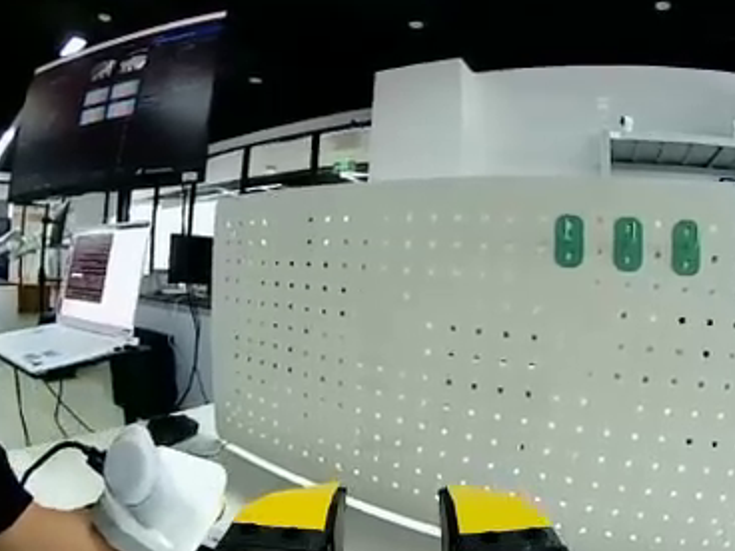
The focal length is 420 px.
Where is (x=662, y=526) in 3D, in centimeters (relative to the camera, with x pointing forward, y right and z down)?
(26.4, 26.6, 22.6)

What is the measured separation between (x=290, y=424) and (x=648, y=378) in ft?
1.329

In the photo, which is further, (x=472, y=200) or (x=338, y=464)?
(x=338, y=464)

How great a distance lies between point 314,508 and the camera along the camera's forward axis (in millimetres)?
85

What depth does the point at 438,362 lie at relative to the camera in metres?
0.393

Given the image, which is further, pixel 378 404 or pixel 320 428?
pixel 320 428

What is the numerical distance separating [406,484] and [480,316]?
0.199 m

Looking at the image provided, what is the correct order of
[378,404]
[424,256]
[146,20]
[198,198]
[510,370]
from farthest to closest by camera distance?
[198,198]
[146,20]
[378,404]
[424,256]
[510,370]

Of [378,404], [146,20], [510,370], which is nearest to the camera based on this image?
[510,370]

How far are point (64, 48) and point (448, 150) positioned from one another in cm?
301.8

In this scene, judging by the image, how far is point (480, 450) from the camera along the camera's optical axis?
0.368m

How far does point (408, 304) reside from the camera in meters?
0.411

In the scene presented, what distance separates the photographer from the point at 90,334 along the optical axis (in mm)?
764

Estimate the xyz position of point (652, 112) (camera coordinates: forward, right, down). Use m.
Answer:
(2.198, 1.871, -1.101)

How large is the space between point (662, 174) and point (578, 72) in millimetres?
945

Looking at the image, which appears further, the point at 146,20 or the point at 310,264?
the point at 146,20

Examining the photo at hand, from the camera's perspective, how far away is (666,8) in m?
1.676

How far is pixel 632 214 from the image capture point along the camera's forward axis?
29.5 cm

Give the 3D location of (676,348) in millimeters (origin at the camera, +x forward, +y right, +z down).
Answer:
(273, 249, 57)

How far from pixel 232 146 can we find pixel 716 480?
5546 mm

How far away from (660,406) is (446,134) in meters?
2.771

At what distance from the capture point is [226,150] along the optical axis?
202.41 inches

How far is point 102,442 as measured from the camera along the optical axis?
0.520 meters
